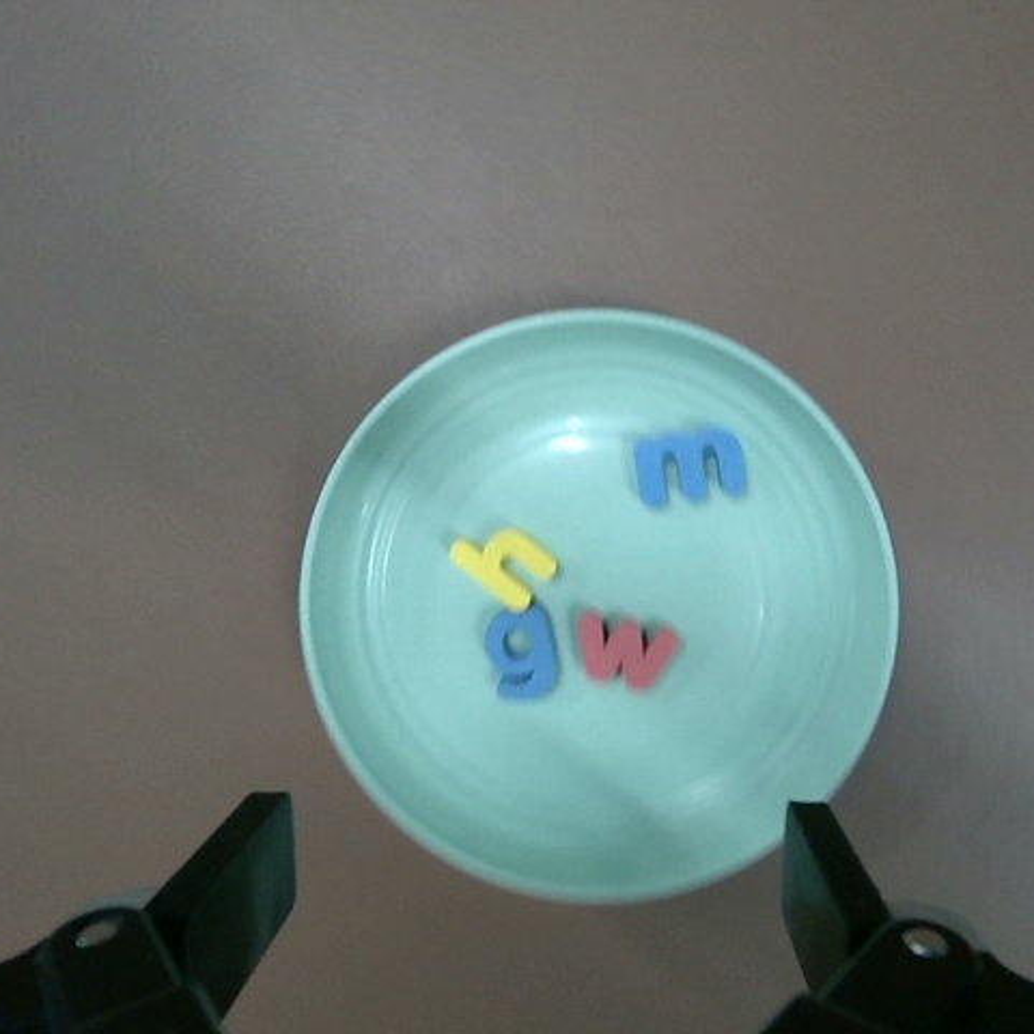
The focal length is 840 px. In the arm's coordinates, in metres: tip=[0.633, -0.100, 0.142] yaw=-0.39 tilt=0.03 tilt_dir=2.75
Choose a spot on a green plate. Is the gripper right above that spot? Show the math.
Green plate: at (593, 791)
Where the gripper would land: (575, 664)
Error right in the picture: about 0.006 m
Error up in the picture: about -0.047 m
Picture right, in the arm's axes = (cos(yaw), sin(yaw)) = (cos(-0.39), sin(-0.39)) = (0.925, -0.380)
Picture up, in the arm's axes = (-sin(yaw), cos(yaw)) = (0.380, 0.925)
Move = error right * picture right + error up * picture up = 0.006 * (0.925, -0.380) + (-0.047) * (0.380, 0.925) = (-0.012, -0.046) m
Goal = tip + move = (0.633, -0.100) + (-0.012, -0.046) = (0.621, -0.146) m
Distance to move = sqrt((-0.012)^2 + (-0.046)^2) = 0.048 m
Lined up (within 0.02 m)? 0.048 >= 0.02, so no
